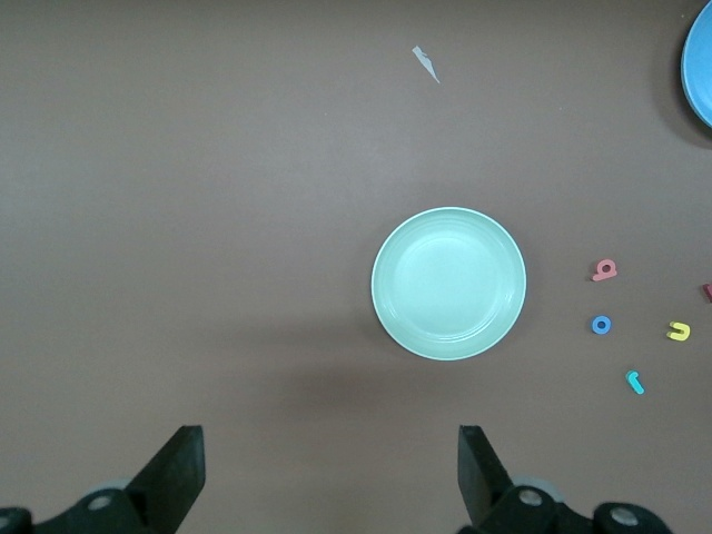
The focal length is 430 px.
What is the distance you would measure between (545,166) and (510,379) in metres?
0.288

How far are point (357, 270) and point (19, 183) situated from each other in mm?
461

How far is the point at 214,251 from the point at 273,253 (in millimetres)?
79

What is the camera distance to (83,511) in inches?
3.95

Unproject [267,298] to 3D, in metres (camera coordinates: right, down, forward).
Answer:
(-0.123, 0.036, 0.577)

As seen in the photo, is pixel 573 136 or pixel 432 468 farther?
pixel 432 468

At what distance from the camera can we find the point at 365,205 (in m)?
0.564

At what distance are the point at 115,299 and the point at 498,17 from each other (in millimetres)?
621

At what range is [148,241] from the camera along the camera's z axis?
57.0 cm

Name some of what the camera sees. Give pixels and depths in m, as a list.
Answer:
- green plate [448, 284]: 0.569 m

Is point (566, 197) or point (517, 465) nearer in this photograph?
point (566, 197)

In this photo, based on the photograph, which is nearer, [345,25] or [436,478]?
[345,25]

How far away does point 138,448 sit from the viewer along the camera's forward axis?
0.599 m

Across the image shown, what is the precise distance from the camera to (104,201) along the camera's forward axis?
0.565 m

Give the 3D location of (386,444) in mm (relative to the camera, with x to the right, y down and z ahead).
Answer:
(38, 239, 596)

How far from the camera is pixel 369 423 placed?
1.946 feet

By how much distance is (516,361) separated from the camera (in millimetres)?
584

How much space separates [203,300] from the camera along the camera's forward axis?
57.8cm
